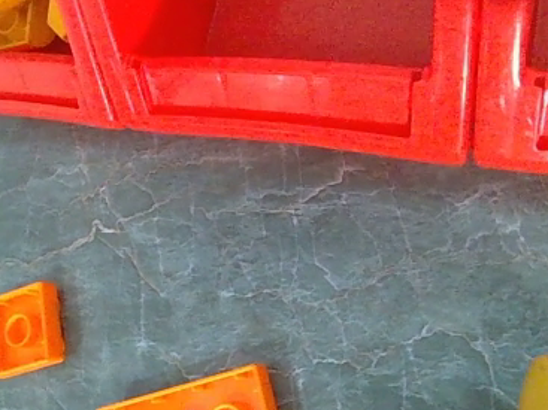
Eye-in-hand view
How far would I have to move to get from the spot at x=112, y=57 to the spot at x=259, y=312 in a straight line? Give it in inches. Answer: Looks like 4 inches.
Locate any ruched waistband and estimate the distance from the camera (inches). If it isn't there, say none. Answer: none
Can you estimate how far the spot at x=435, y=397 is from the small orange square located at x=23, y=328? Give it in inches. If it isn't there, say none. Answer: Around 6 inches.
